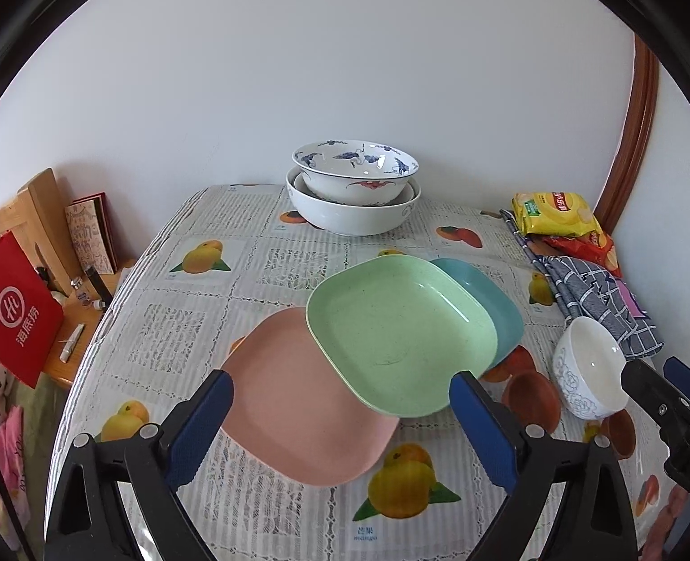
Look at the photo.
distant one of the point at (x=475, y=144), the point at (x=312, y=195) = the point at (x=475, y=144)
the point at (x=364, y=107)/the point at (x=437, y=469) farther from lens = the point at (x=364, y=107)
farther from viewpoint the point at (x=270, y=501) vs the point at (x=527, y=142) = the point at (x=527, y=142)
the point at (x=304, y=133) z distance from camera = 438mm
line length the point at (x=437, y=469) to the point at (x=364, y=107) = 509mm
